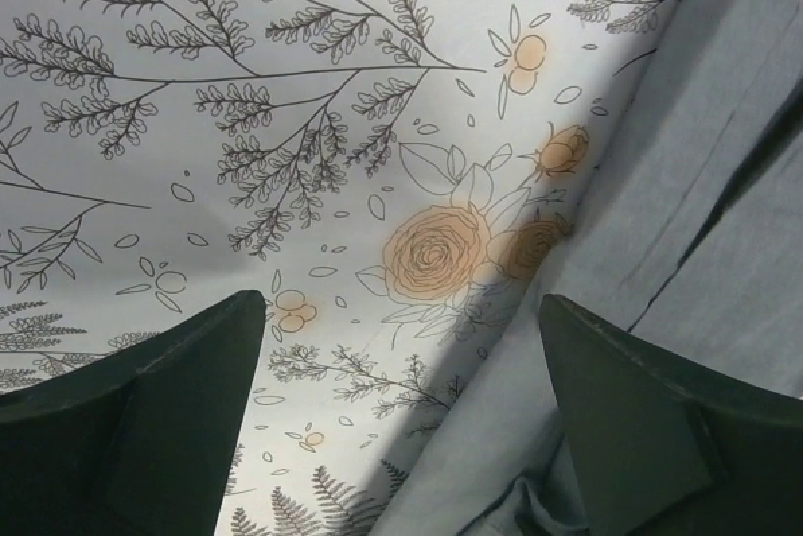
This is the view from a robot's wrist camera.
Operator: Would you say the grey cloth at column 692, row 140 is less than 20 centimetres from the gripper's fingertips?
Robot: Yes.
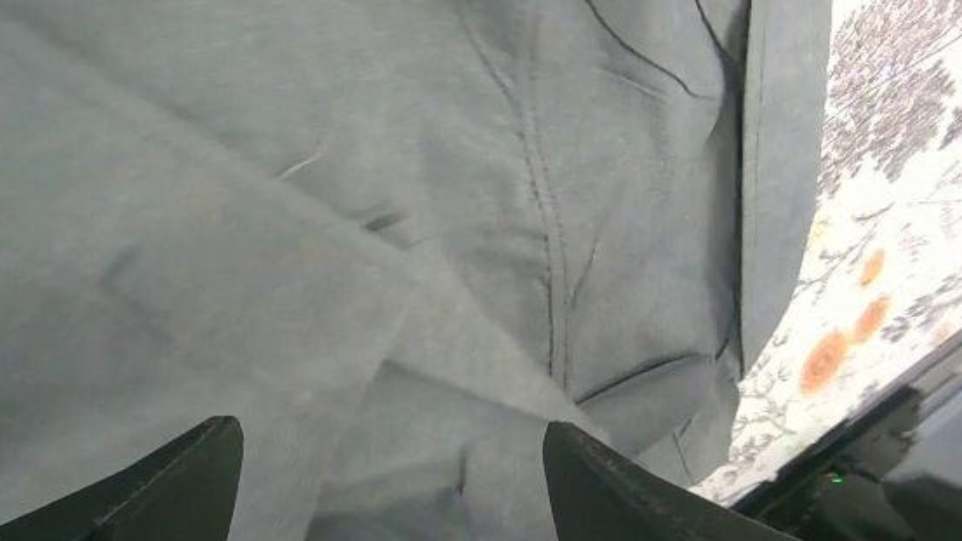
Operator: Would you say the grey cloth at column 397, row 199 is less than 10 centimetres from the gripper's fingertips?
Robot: Yes.
